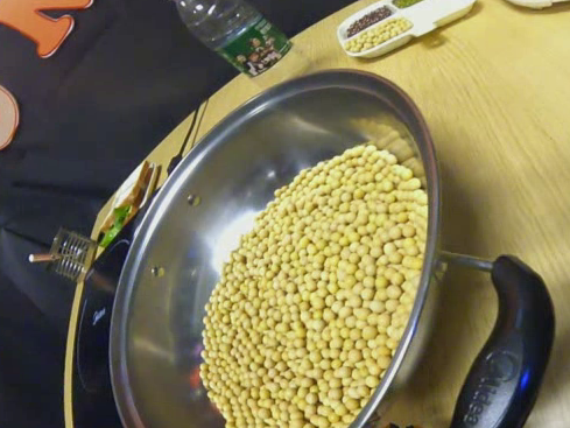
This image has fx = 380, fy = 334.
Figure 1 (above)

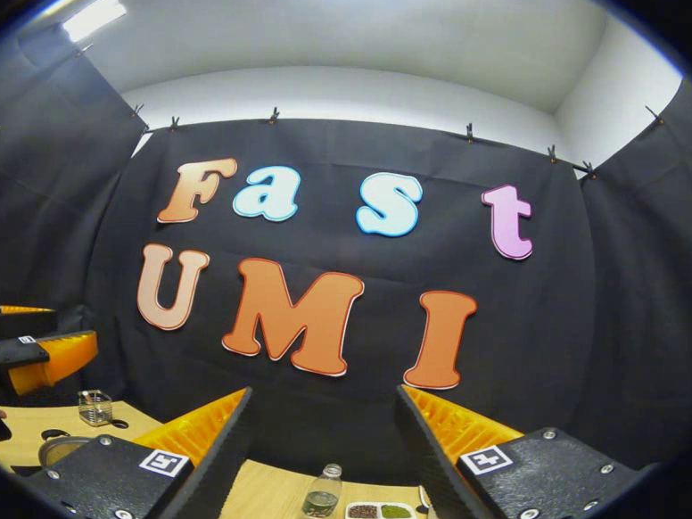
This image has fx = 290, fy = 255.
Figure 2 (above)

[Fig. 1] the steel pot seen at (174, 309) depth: 28.0 cm.
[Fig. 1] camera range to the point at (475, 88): 23.1 cm.
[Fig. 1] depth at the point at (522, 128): 18.6 cm.
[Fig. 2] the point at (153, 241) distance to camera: 84.0 cm.
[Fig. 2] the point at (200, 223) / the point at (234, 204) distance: 13.0 cm.
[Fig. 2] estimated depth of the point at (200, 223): 84.0 cm.
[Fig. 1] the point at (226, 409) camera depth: 20.3 cm.
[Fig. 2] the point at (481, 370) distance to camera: 63.7 cm.
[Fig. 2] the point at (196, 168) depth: 91.7 cm.
